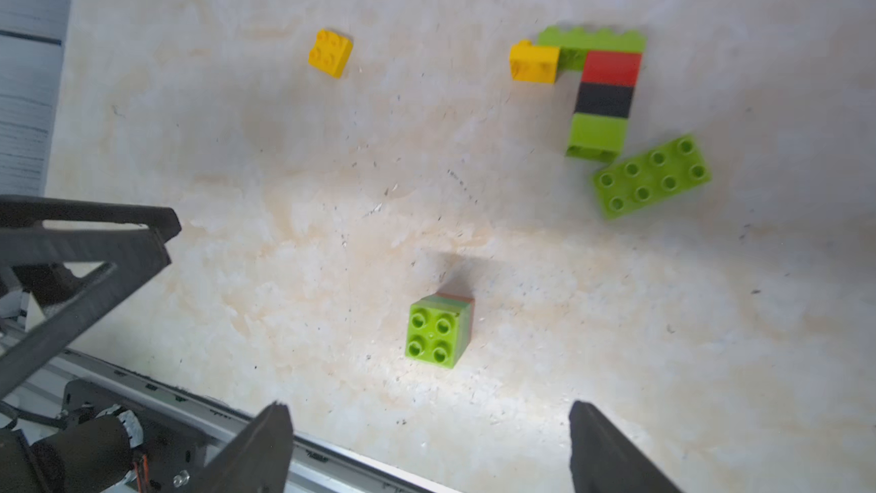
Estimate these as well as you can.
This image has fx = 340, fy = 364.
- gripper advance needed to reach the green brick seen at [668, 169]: 0.15 m.
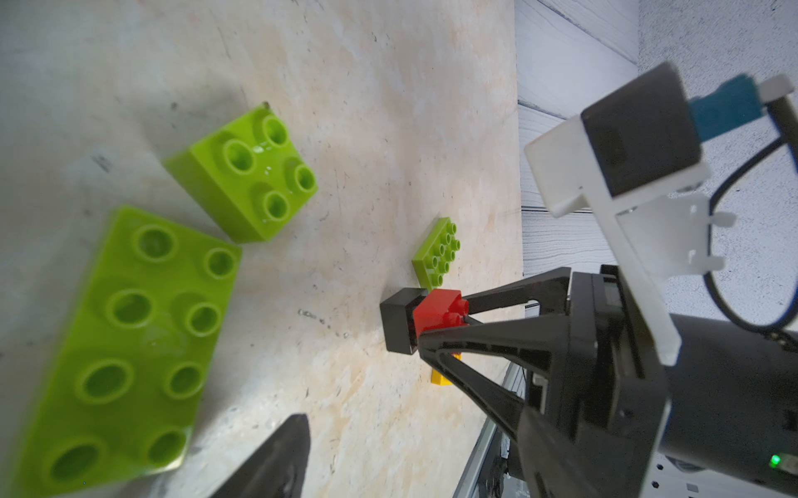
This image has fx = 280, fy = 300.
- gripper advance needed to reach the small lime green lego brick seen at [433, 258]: 0.13 m.
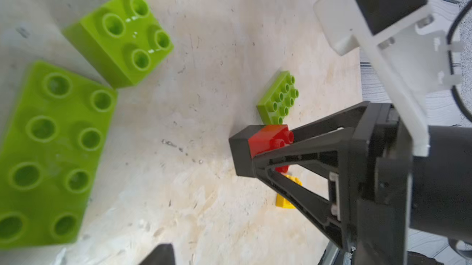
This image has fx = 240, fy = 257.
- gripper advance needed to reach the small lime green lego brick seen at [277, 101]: 0.15 m.
